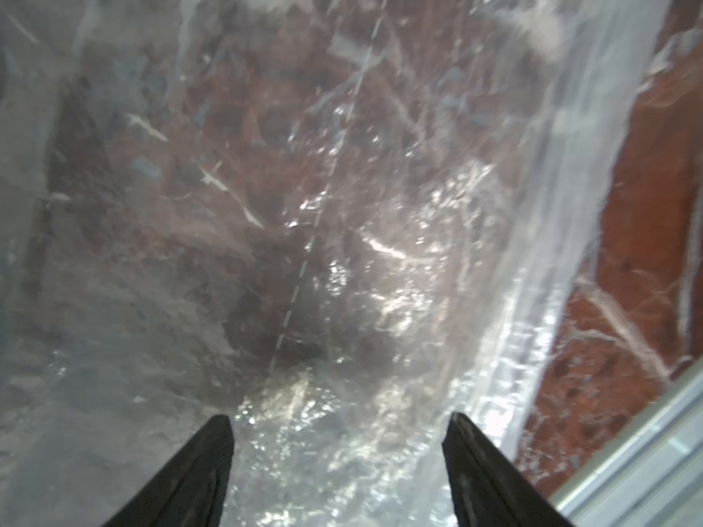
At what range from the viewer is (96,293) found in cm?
9.4

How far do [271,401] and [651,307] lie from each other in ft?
0.604

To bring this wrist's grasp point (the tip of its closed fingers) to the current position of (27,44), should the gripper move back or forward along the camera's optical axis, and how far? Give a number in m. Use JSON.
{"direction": "back", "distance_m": 0.018}

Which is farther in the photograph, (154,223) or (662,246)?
(662,246)

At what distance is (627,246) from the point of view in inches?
5.54

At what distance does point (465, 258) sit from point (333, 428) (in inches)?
3.38

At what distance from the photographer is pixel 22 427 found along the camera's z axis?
9.6 cm

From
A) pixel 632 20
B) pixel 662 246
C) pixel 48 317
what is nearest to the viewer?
pixel 48 317

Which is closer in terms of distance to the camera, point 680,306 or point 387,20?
point 387,20

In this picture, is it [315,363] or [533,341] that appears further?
[533,341]

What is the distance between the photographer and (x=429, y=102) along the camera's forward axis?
107mm

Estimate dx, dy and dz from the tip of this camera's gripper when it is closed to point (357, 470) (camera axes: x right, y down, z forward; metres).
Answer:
(0.007, 0.035, 0.034)

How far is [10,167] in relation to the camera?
82 millimetres

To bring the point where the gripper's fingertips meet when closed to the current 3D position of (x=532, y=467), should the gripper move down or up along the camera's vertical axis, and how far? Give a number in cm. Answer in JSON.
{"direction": "down", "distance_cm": 4.7}

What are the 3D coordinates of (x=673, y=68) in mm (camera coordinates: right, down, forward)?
(133, -76, 128)

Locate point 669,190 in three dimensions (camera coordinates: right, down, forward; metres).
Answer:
(0.144, -0.031, 0.140)

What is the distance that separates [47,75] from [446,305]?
150mm

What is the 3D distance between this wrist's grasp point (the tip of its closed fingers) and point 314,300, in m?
0.041

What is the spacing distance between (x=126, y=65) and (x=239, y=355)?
94 mm

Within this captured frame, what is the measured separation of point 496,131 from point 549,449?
14.7 cm

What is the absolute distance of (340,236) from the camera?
0.357 ft

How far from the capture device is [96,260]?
92 millimetres

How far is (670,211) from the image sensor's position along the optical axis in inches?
5.61

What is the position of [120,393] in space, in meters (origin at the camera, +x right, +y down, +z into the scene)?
(-0.083, 0.043, 0.101)

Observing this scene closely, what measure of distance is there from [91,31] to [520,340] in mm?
187

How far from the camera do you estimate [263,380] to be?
11.3cm

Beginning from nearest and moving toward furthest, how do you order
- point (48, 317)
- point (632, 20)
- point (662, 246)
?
point (48, 317)
point (632, 20)
point (662, 246)
